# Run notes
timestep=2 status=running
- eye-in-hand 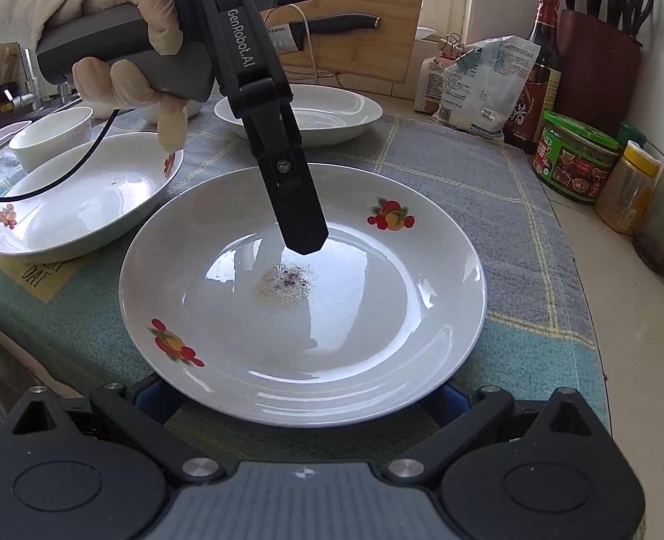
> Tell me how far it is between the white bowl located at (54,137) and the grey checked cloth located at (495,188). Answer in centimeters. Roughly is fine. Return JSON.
{"estimate_cm": 44}
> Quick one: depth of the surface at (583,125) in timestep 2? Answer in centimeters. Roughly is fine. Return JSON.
{"estimate_cm": 31}
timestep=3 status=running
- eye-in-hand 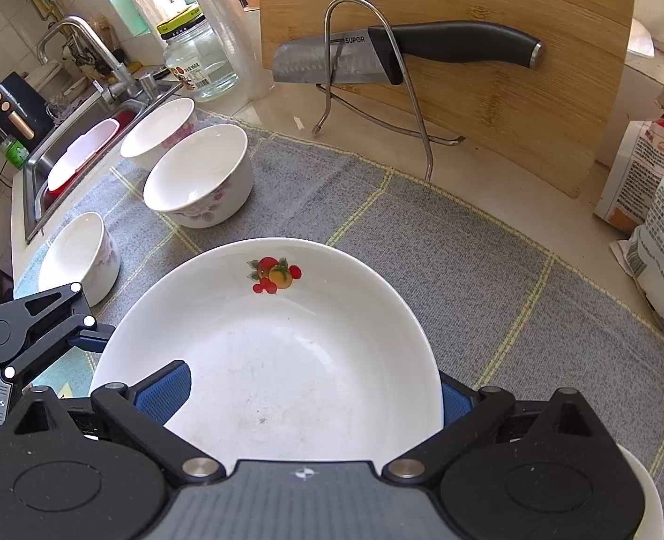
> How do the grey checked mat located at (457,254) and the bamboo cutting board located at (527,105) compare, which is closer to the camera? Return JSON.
{"estimate": "bamboo cutting board"}
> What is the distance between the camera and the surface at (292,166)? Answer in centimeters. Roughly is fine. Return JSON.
{"estimate_cm": 32}
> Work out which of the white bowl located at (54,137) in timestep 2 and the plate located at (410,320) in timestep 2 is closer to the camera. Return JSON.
{"estimate": "plate"}
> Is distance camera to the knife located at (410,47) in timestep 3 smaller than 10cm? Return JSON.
{"estimate": false}
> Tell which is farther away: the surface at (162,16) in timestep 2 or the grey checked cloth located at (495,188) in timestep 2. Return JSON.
{"estimate": "grey checked cloth located at (495,188) in timestep 2"}
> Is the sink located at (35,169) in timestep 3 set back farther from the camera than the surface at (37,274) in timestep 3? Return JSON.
{"estimate": true}
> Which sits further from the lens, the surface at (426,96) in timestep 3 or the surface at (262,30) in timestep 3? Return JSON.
{"estimate": "surface at (262,30) in timestep 3"}
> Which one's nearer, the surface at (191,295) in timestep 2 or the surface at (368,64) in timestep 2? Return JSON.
{"estimate": "surface at (191,295) in timestep 2"}
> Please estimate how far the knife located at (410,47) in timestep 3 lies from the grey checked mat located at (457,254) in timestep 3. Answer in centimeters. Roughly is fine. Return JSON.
{"estimate_cm": 15}
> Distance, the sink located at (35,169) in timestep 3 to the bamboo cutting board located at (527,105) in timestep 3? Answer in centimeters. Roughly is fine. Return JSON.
{"estimate_cm": 122}
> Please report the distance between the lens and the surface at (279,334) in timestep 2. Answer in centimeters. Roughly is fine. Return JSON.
{"estimate_cm": 16}
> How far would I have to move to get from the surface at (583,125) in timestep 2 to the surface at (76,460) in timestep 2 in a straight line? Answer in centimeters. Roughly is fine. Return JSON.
{"estimate_cm": 49}
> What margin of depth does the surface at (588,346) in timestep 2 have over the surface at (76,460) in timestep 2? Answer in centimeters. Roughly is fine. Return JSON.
{"estimate_cm": 13}
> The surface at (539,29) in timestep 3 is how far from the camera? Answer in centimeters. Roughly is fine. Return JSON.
{"estimate_cm": 14}
